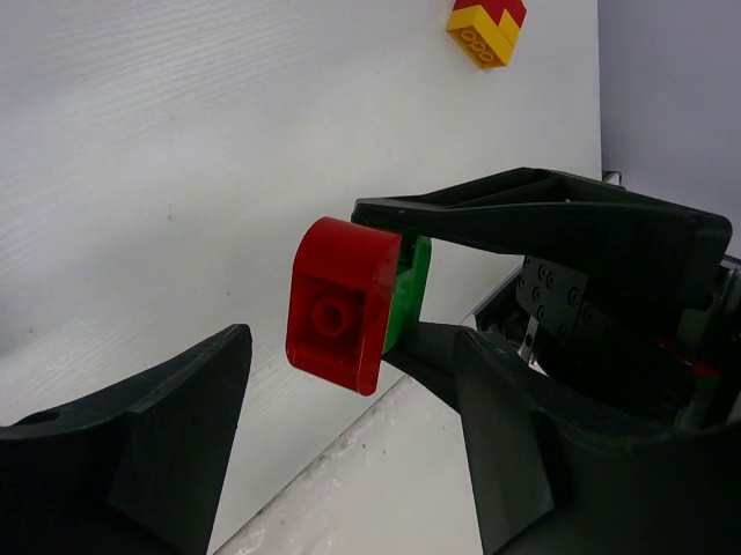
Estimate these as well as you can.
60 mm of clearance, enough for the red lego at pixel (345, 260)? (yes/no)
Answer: Yes
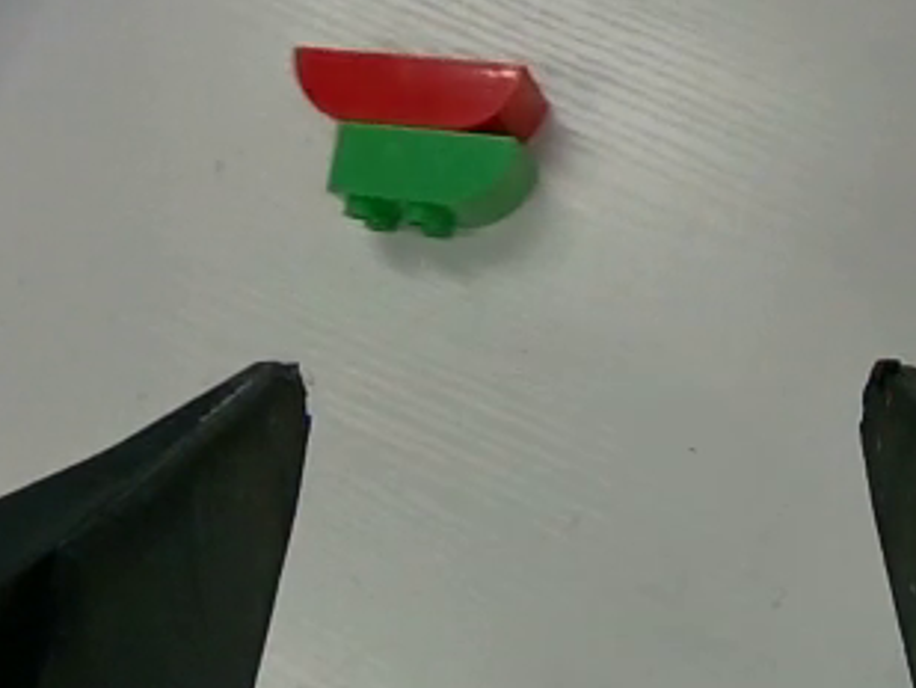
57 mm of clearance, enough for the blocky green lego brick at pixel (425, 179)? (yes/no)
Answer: Yes
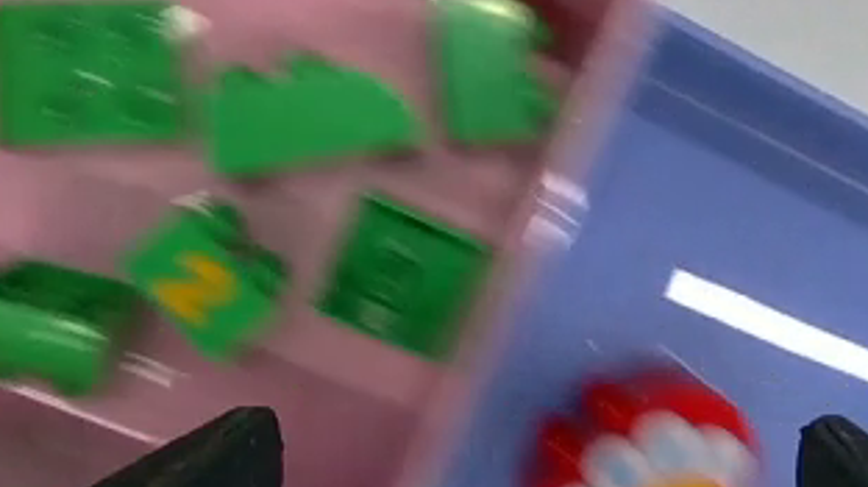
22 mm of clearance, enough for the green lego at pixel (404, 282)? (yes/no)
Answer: No
